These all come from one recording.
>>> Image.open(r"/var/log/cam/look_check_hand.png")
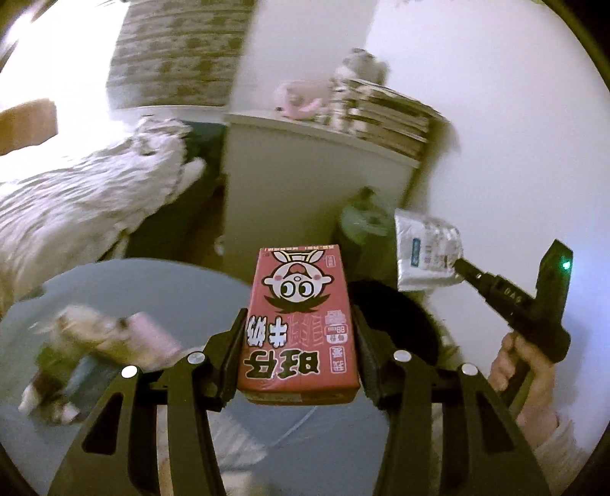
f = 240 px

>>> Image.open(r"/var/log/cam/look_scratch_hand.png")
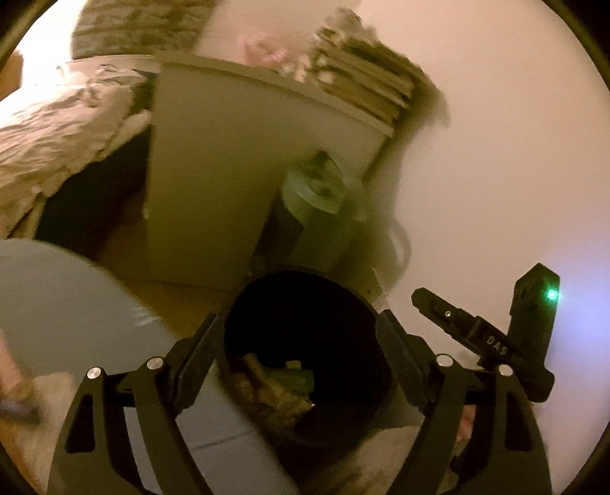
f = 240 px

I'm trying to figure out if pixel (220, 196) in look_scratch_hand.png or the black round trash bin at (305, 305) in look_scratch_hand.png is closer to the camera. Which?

The black round trash bin at (305, 305) in look_scratch_hand.png

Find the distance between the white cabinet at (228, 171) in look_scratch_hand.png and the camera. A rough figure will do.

528 millimeters

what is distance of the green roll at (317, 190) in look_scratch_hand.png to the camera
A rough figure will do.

432 millimeters

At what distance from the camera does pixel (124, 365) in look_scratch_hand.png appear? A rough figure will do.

132 millimeters

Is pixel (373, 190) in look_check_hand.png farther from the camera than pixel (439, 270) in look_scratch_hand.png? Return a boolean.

True

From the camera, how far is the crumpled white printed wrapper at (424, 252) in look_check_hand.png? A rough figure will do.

277 millimeters

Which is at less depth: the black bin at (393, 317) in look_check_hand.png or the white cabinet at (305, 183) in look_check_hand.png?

The black bin

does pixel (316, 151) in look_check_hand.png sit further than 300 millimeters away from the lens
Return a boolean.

True

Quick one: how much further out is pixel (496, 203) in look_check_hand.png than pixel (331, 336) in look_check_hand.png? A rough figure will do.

294 millimeters

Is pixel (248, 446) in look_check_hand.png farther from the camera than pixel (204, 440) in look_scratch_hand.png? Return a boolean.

True

